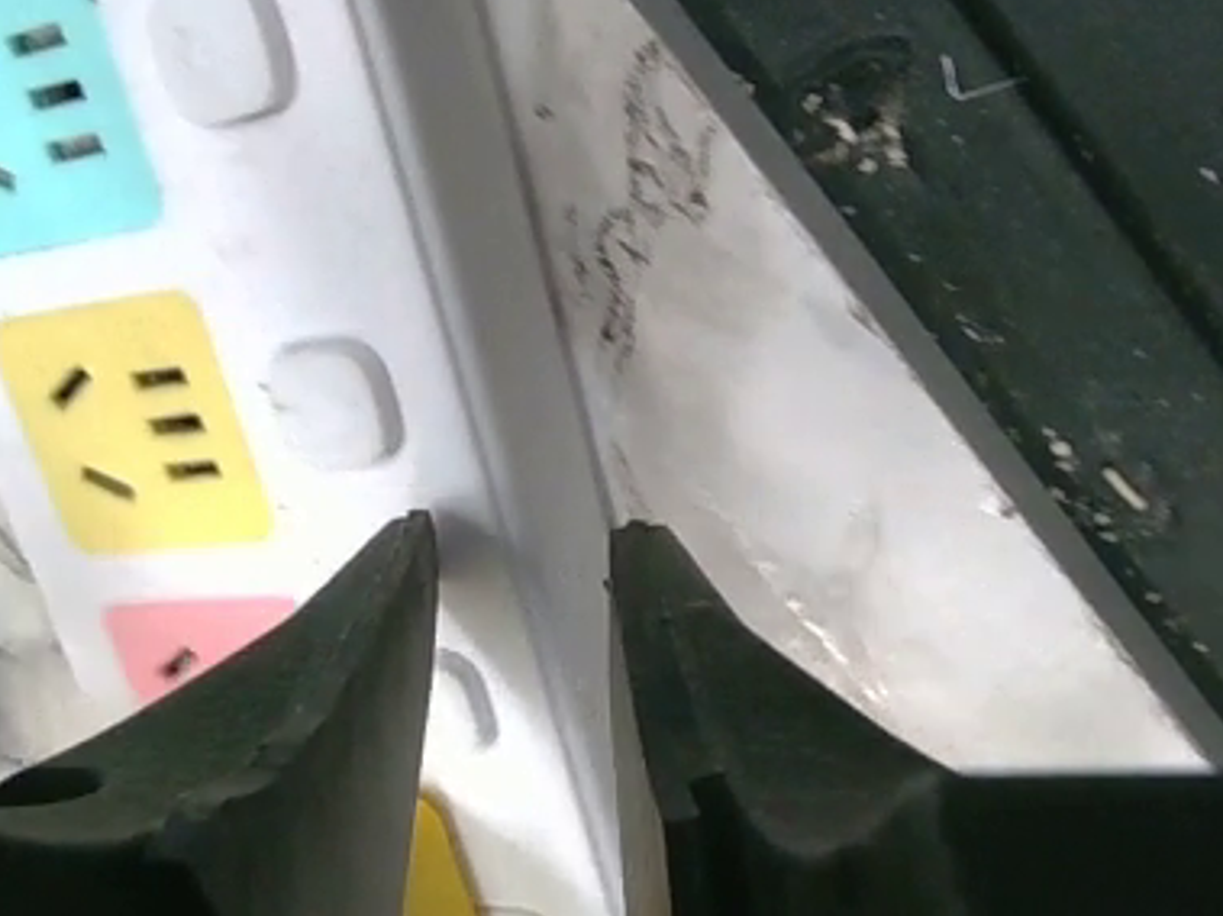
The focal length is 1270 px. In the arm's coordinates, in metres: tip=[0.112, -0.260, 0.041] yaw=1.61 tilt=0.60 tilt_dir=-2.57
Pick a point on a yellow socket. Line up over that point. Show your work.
Yellow socket: at (133, 417)
Where the gripper would land: (542, 542)
Offset right in the image ~ -0.053 m
Offset up in the image ~ 0.011 m
Image right, in the arm's axes = (cos(yaw), sin(yaw)) = (cos(1.61), sin(1.61)) = (-0.039, 0.999)
Image up, in the arm's axes = (-sin(yaw), cos(yaw)) = (-0.999, -0.039)
Move = offset right * image right + offset up * image up = -0.053 * (-0.039, 0.999) + 0.011 * (-0.999, -0.039) = (-0.009, -0.053) m
New position = tip + move = (0.112, -0.260) + (-0.009, -0.053) = (0.103, -0.313) m
Length of the move = sqrt((-0.009)**2 + (-0.053)**2) = 0.054 m
Lined up to begin with (within 0.02 m)? 0.054 >= 0.02, so no
